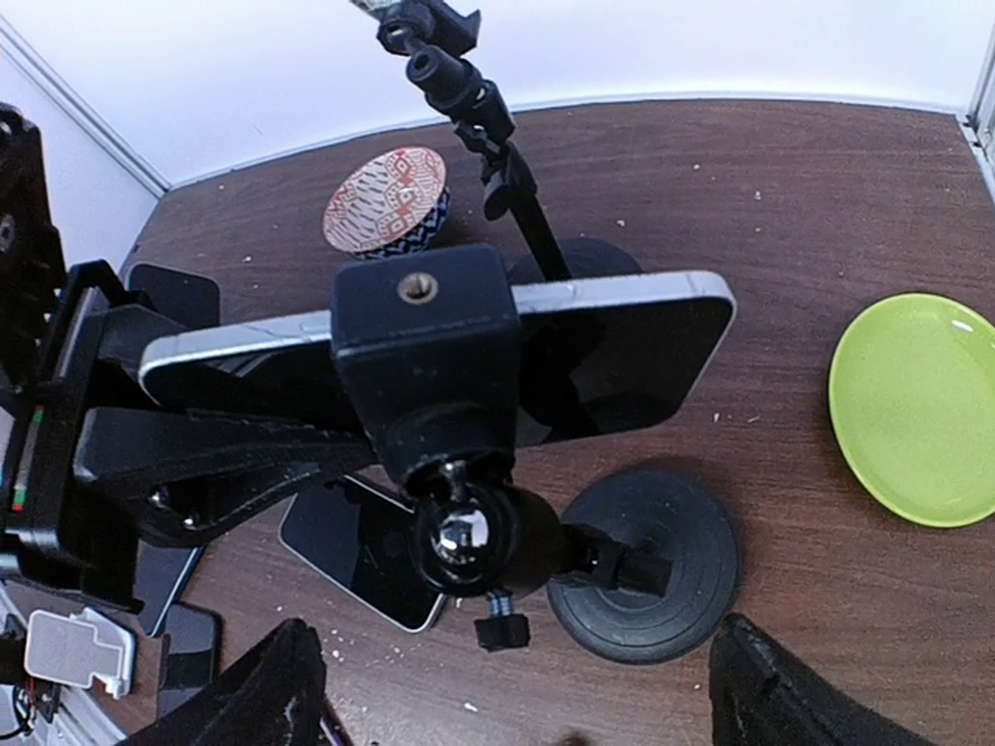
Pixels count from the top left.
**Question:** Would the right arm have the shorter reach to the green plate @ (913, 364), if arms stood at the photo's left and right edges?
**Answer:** Yes

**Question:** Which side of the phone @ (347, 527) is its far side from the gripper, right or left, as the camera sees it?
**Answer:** Left

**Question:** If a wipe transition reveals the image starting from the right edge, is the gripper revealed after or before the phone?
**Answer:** Before

